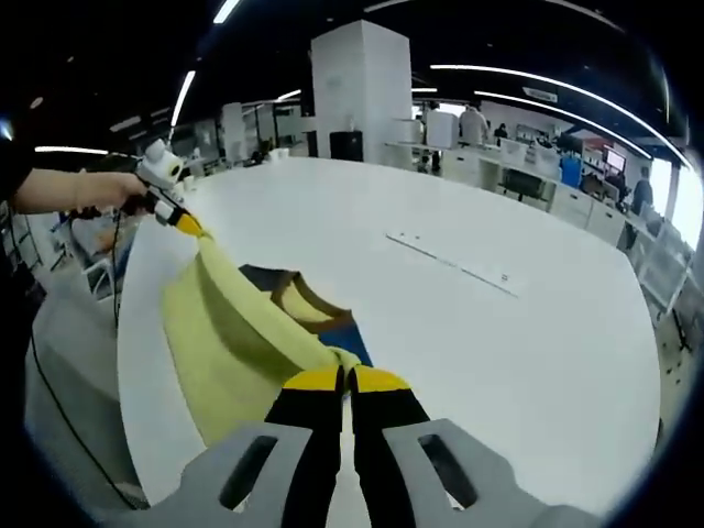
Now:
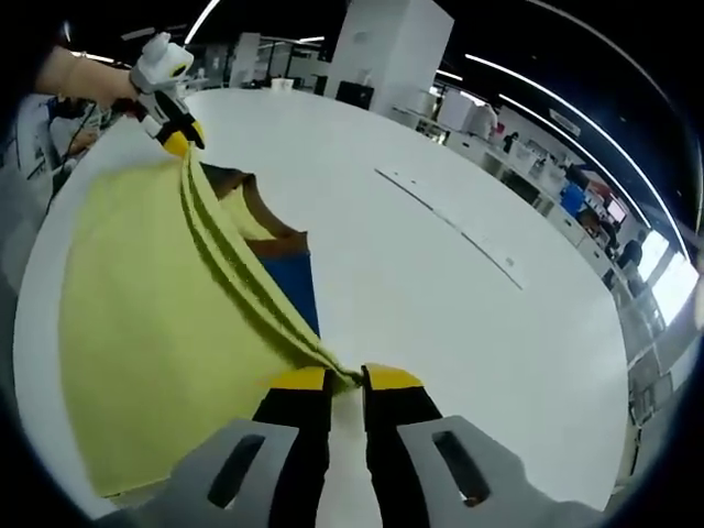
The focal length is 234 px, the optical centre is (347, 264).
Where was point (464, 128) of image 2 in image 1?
[454, 142]
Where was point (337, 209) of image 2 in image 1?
[365, 283]
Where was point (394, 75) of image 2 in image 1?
[375, 112]
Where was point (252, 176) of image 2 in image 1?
[298, 273]
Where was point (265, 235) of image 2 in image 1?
[324, 317]
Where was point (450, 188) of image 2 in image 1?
[449, 227]
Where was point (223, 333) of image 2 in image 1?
hidden
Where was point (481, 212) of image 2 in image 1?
[478, 241]
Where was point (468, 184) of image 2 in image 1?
[464, 214]
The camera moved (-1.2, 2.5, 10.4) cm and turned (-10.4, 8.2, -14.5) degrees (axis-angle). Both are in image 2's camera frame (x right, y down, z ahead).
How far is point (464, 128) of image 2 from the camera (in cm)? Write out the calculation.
Match in image 1: (454, 142)
Lens distortion: too large to triangulate
Depth ≈ 184.9 cm
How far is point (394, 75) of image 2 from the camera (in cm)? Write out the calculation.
Match in image 1: (375, 112)
Lens distortion: too large to triangulate
Depth ≈ 202.0 cm
